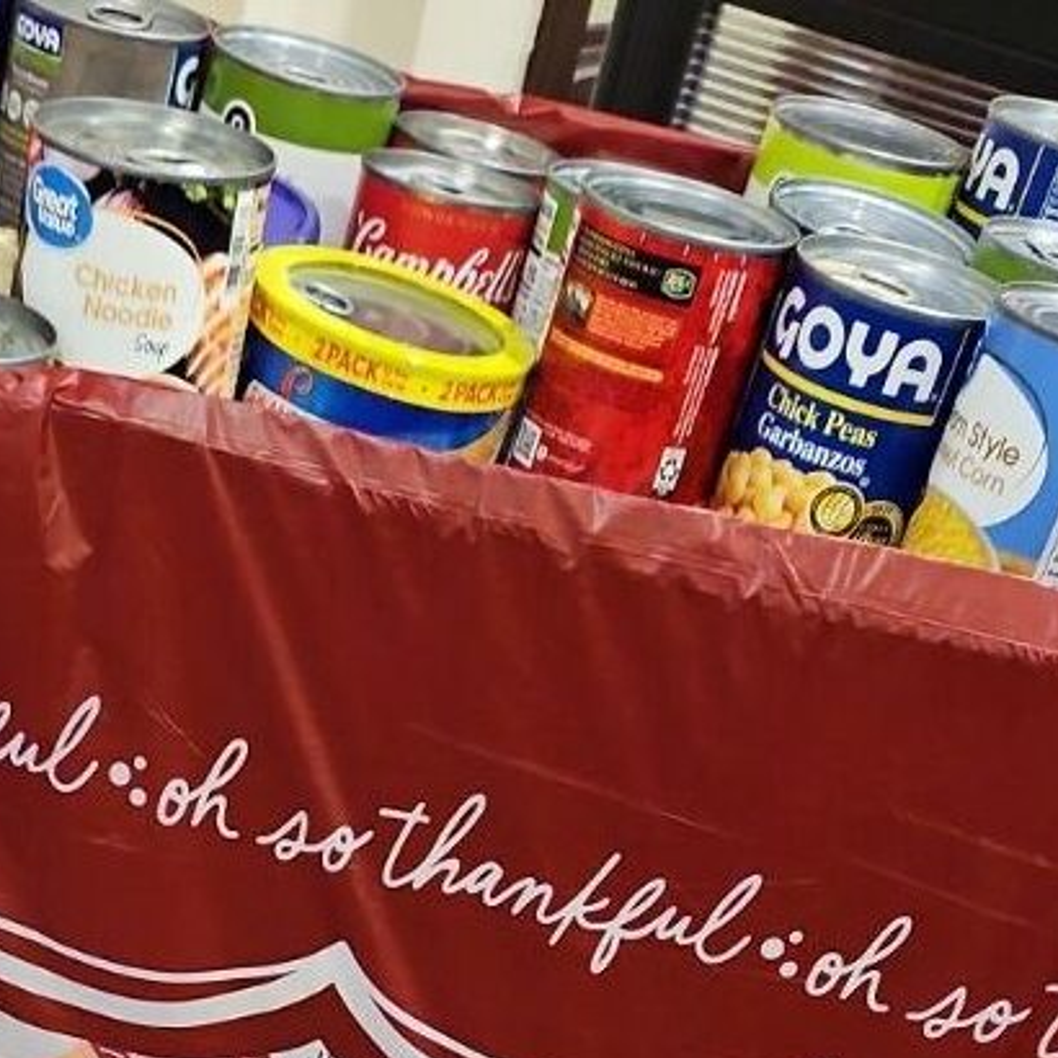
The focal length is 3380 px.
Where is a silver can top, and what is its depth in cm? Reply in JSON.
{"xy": [156, 140], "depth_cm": 97.3}
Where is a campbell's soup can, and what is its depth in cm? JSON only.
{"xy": [651, 336], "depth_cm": 97.0}
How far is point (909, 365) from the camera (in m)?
0.96
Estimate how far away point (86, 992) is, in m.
0.92
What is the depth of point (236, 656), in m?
0.87
